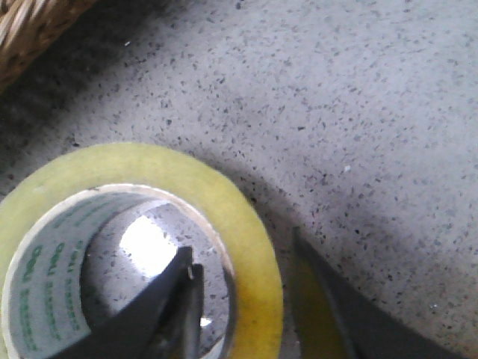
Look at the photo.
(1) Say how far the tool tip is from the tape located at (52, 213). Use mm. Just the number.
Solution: 70
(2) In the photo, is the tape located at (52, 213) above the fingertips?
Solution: yes
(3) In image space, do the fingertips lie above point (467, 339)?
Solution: yes
